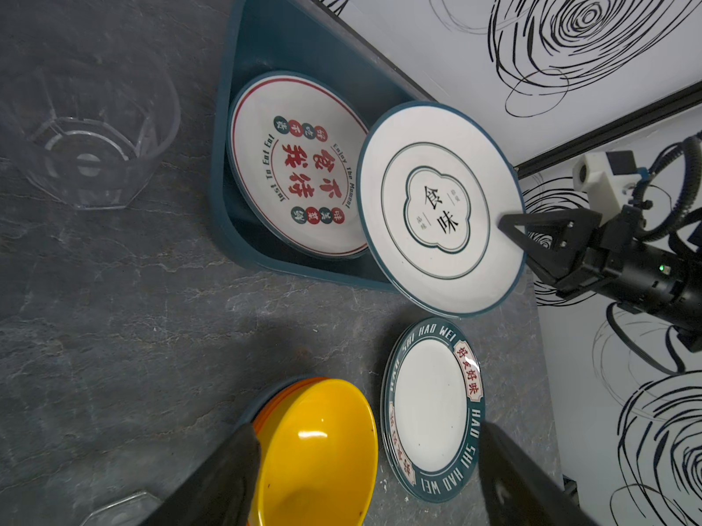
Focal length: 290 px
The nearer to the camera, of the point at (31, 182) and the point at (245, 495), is the point at (245, 495).
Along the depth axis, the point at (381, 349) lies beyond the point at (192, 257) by 10.8 cm.
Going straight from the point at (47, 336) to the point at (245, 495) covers 19.6 cm.
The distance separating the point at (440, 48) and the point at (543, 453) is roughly 74.5 cm.
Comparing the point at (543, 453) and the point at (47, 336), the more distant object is the point at (543, 453).
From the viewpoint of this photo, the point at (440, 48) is 51.6 cm away.
